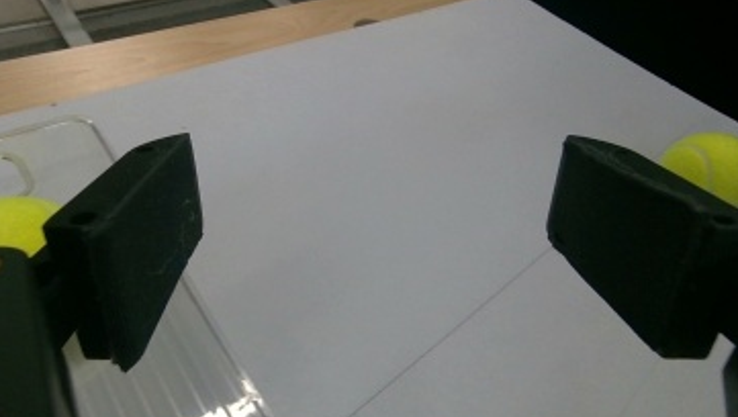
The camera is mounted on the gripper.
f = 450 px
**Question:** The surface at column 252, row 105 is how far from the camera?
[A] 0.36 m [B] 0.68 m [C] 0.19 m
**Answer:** A

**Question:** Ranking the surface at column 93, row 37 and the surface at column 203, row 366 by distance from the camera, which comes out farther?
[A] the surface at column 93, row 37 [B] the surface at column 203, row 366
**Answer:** A

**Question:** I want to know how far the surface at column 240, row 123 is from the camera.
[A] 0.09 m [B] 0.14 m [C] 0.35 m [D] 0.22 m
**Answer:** C

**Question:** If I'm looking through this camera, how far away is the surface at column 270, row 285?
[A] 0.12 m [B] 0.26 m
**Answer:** B

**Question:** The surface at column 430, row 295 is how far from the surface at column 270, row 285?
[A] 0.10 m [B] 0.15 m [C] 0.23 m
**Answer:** A

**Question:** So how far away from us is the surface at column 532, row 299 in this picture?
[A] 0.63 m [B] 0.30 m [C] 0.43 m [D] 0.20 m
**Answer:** B

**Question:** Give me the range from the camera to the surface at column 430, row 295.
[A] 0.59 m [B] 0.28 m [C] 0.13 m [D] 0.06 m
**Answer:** B

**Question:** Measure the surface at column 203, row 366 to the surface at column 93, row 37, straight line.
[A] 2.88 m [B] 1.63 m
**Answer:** B

